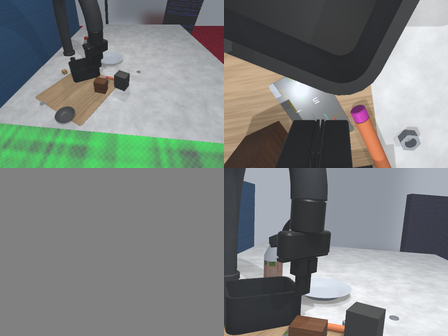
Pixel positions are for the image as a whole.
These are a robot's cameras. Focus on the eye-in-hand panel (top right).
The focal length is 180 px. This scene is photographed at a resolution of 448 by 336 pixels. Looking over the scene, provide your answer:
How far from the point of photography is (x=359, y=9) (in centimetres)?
15.4

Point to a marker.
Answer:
(373, 144)

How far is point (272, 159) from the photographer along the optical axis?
0.525ft

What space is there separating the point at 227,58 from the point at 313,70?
114 millimetres

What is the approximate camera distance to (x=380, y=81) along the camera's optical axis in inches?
7.12

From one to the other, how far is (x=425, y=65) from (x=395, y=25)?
0.103 metres

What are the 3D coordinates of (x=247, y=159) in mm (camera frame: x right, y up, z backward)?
(-73, -62, -153)

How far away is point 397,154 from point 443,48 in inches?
4.91

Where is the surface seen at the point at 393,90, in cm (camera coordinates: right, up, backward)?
(5.8, -0.7, -18.4)

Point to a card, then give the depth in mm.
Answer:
[307, 102], 188 mm

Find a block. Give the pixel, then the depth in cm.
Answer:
(251, 160), 14.7 cm

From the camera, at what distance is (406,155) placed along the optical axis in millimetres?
213

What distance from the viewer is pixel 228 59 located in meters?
0.174

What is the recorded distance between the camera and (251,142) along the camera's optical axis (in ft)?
0.592

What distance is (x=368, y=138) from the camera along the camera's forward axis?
185mm

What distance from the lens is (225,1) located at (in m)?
0.154

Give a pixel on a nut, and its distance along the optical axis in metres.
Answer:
(410, 143), 0.202 metres

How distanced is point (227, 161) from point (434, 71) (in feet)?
0.693
